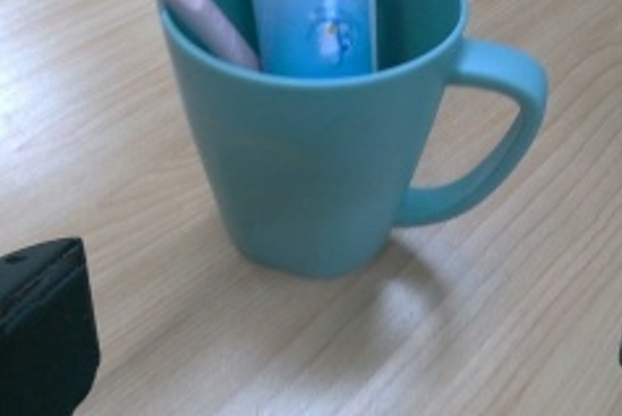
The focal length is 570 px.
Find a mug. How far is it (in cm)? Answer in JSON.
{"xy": [309, 142], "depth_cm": 15.7}
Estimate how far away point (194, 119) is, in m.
0.173
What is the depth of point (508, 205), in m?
0.251
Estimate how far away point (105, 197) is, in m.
0.246
